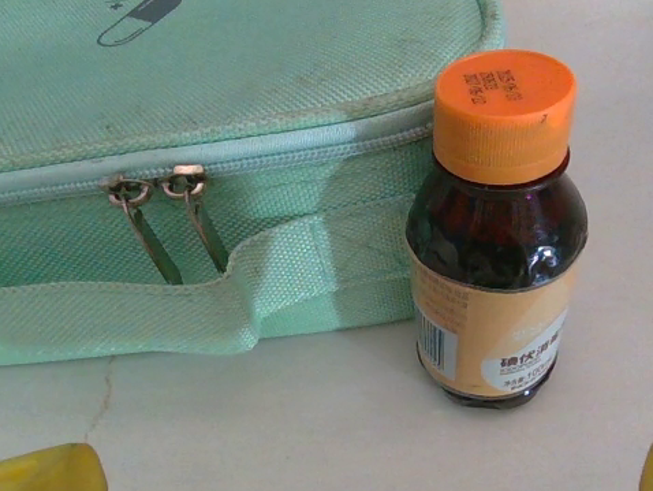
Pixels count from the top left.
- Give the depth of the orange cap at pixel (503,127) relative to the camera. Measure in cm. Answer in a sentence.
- The orange cap at pixel (503,127) has a depth from the camera of 10.2 cm.
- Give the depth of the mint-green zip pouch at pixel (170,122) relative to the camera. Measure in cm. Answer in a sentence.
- The mint-green zip pouch at pixel (170,122) has a depth from the camera of 14.4 cm.
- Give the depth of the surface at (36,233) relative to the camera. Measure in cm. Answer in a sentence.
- The surface at (36,233) has a depth from the camera of 15.2 cm.
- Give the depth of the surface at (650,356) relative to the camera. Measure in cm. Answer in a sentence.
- The surface at (650,356) has a depth from the camera of 16.4 cm.
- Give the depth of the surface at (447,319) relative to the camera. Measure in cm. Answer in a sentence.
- The surface at (447,319) has a depth from the camera of 13.7 cm.
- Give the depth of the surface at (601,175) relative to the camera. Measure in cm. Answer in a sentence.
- The surface at (601,175) has a depth from the camera of 22.6 cm.
